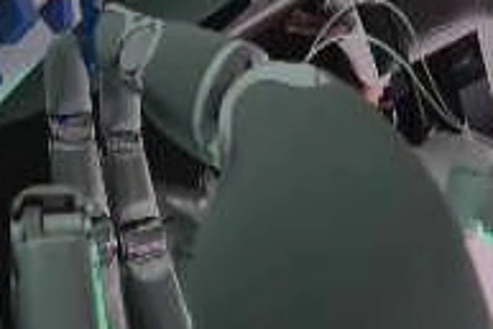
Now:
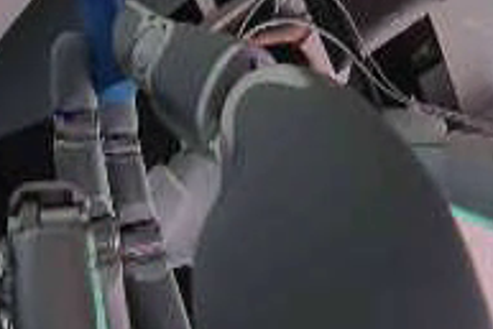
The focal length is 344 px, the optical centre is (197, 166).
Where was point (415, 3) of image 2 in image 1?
[464, 17]
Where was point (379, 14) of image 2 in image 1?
[428, 24]
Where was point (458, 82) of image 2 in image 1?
out of view
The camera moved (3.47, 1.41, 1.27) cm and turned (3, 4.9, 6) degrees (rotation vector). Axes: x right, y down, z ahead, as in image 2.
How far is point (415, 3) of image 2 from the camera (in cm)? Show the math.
Match in image 1: (464, 17)
Lens distortion: too large to triangulate
Depth by eye ≈ 124.4 cm
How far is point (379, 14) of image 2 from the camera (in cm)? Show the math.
Match in image 1: (428, 24)
Lens distortion: too large to triangulate
Depth by eye ≈ 132.2 cm
